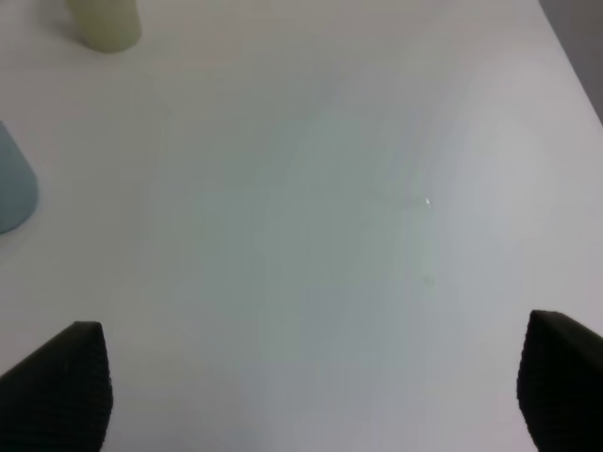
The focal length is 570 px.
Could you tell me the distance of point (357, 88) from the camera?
507mm

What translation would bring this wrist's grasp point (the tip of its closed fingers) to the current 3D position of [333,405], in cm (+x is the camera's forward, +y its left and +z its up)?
(21.8, -1.5, -7.3)

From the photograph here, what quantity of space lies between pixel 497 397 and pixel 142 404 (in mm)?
210

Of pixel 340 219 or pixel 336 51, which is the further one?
pixel 336 51

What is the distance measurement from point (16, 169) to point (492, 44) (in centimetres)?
42.5

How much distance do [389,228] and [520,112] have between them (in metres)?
0.169

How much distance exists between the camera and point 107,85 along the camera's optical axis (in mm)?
518

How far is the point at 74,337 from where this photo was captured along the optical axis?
10.7 cm

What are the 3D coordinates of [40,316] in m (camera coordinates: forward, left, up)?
(0.380, 0.172, -0.058)

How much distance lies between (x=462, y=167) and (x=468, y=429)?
0.673 feet

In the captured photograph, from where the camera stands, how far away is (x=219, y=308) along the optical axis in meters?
0.378

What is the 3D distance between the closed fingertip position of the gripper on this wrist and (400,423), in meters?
0.232

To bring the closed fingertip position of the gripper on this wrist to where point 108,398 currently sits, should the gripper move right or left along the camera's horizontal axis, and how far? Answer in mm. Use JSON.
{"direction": "left", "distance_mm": 44}

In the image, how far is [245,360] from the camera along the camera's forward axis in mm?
356

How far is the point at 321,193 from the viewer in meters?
0.435

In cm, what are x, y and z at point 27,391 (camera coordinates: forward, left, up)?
(8.9, 4.2, -2.5)

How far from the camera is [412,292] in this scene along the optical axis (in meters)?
0.381

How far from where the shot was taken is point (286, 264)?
0.397m

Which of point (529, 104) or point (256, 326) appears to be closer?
point (256, 326)

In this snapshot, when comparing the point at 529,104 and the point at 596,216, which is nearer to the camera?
the point at 596,216

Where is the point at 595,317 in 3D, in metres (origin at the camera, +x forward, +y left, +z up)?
(0.366, -0.189, -0.056)

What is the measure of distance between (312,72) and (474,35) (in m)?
0.163

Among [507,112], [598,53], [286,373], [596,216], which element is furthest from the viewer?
[598,53]

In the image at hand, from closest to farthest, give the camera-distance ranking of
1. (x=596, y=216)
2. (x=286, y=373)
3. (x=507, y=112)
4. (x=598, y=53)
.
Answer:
(x=286, y=373)
(x=596, y=216)
(x=507, y=112)
(x=598, y=53)

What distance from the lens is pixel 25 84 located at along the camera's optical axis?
1.709 ft

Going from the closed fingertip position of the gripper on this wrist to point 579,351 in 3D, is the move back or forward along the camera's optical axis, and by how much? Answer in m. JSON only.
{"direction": "back", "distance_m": 0.020}

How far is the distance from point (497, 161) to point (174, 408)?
301mm
